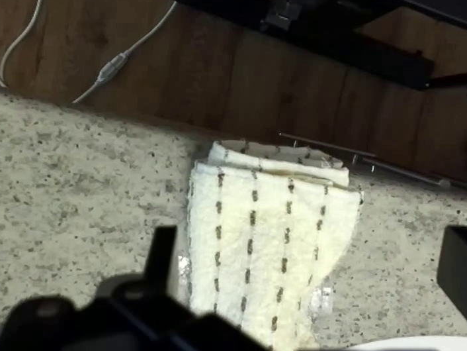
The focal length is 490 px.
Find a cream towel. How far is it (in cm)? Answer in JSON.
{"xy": [272, 199], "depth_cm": 28.5}
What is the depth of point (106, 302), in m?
0.114
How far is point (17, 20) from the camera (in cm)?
111.6
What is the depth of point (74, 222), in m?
0.330
